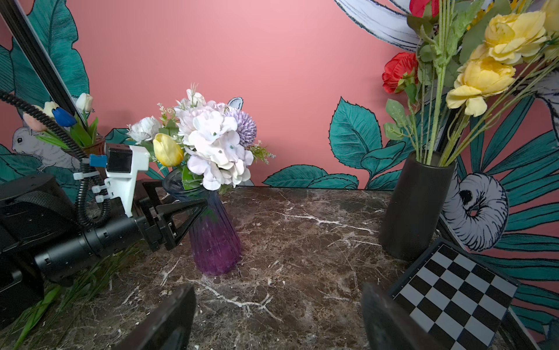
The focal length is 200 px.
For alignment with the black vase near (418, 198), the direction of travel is right.
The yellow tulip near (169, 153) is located twenty-three centimetres from the end effector's fingertips.
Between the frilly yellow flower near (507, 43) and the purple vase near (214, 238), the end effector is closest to the purple vase.
